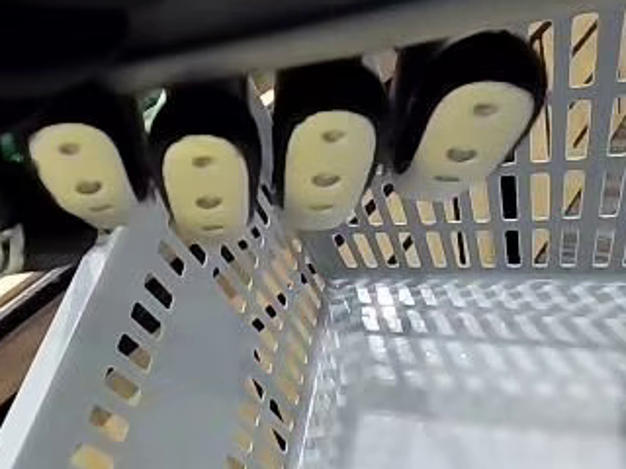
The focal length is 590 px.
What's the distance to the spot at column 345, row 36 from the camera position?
I'd say 6.9cm.

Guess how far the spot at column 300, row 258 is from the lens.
I'd say 35.5cm.

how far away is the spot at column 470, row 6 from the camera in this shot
Looks like 6.6cm.

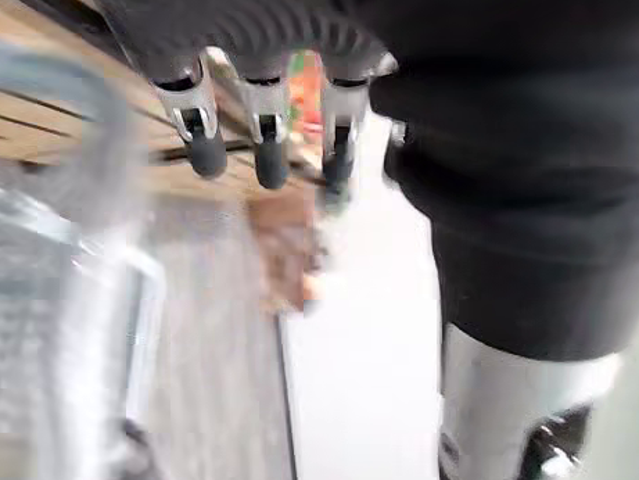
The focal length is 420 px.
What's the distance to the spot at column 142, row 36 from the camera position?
I'd say 9.3cm.

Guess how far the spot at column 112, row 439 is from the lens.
I'd say 10.9cm.

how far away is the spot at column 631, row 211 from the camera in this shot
Looks like 6.0cm.

